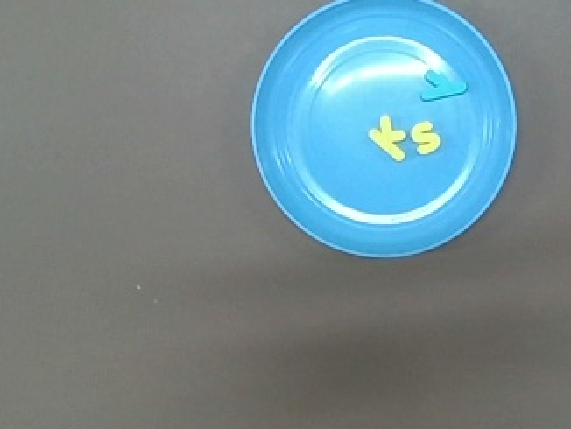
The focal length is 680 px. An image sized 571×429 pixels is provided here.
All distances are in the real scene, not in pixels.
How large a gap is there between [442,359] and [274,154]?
0.212 meters

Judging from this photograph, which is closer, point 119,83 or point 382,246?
point 382,246

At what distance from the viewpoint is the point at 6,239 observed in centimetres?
58.6

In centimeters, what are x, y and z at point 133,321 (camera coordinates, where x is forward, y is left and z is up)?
(57.9, 12.3, -8.8)

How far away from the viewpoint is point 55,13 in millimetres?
552

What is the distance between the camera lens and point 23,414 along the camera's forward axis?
1.990 ft

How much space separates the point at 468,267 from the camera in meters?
0.528

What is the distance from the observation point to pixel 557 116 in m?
0.501

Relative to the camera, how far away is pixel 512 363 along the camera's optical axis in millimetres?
532

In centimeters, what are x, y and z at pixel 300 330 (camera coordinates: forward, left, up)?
(55.7, -1.3, -9.4)

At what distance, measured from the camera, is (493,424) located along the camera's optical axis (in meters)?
0.542

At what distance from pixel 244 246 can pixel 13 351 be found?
22.0cm

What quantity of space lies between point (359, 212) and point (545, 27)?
20.0 centimetres

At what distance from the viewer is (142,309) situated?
576mm

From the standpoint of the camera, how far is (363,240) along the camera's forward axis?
0.521 m

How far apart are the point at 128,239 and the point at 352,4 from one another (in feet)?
0.850

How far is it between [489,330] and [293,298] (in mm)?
159

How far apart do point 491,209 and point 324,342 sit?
17.1 centimetres

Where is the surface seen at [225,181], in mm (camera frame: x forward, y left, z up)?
(549, 47, 27)

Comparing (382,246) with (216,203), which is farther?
(216,203)

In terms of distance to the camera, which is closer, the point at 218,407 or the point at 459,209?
the point at 459,209
